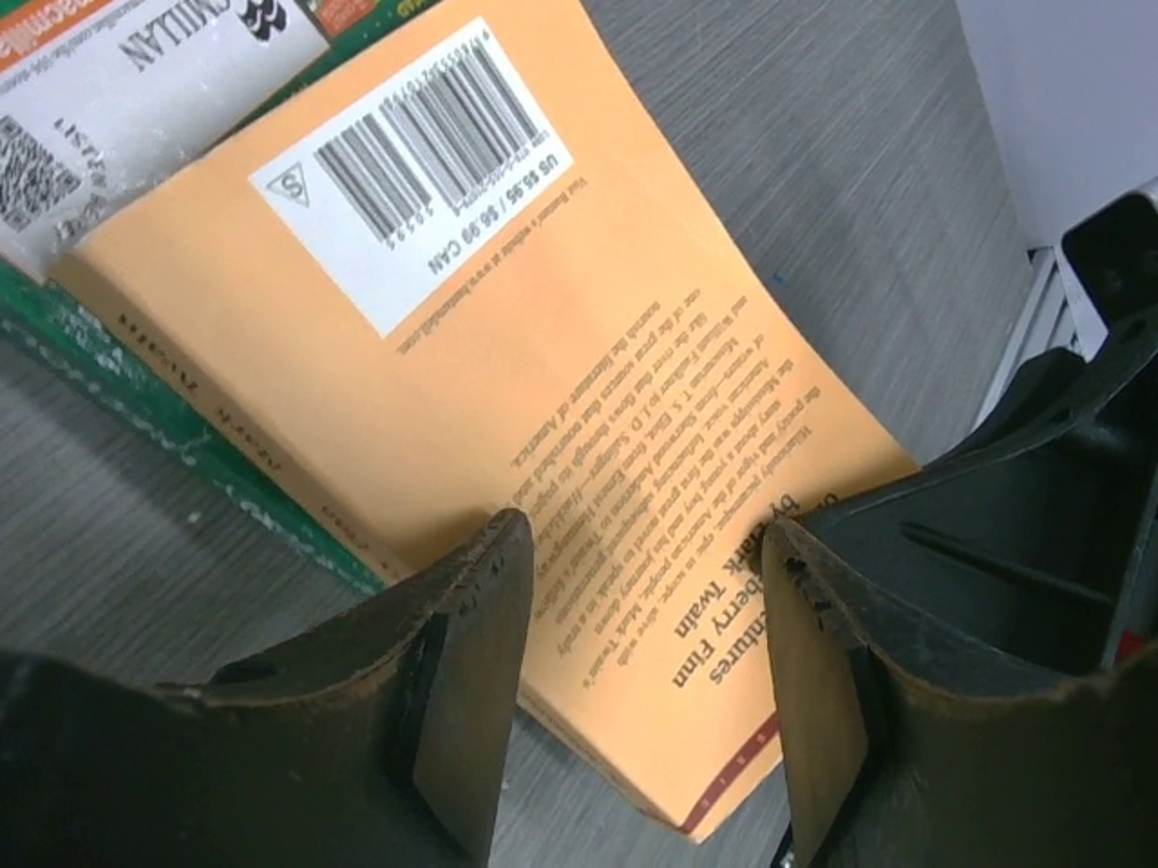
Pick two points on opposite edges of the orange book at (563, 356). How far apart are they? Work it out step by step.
Actual size ≈ 10.5 cm
Endpoints: (371, 565), (706, 202)
Apparent size = √((706 - 371)² + (565 - 202)²) = 494 px
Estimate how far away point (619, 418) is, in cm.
16.6
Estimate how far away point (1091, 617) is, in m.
0.171
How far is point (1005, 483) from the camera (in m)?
0.185
